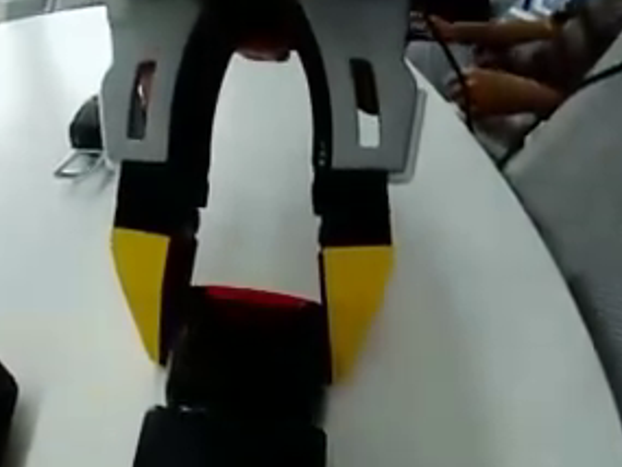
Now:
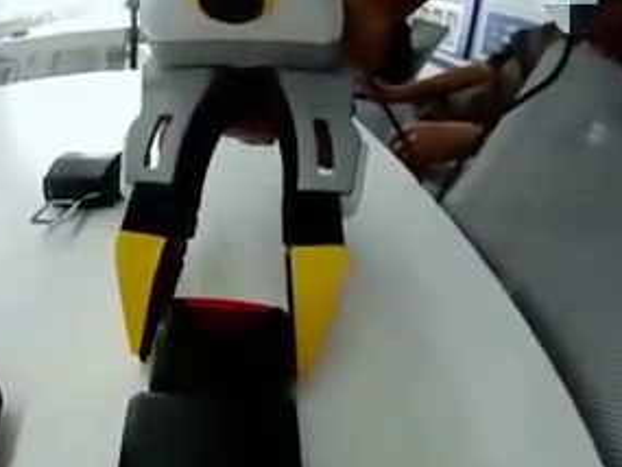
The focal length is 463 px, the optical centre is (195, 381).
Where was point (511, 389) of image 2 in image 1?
[560, 399]
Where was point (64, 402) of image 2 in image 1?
[83, 388]
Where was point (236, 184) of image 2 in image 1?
[282, 133]
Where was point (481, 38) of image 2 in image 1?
out of view
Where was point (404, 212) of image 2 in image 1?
[463, 178]
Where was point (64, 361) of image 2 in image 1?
[85, 339]
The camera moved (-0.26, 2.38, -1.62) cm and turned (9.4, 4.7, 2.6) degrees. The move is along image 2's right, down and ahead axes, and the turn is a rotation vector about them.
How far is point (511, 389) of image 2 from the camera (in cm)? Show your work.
In image 1: (560, 399)
Lens distortion: too large to triangulate
Depth ≈ 18.6 cm
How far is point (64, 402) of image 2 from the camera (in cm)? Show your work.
In image 1: (83, 388)
Lens distortion: small
Corrected for the turn = (83, 388) rotated by (-9.4, -4.7, -2.6) degrees = (42, 472)
Shift in y = 472 - 402 = 70 px
Pixels from centre = 472 - 381 = 91 px
Depth = (focal length × move down - pixels from centre × move ahead) / shift = (463 × 2.38 - 91 × (-1.62)) / 70 = (1101.94 - (-147.42)) / 70 = 1249.36 / 70 = 17.8 cm
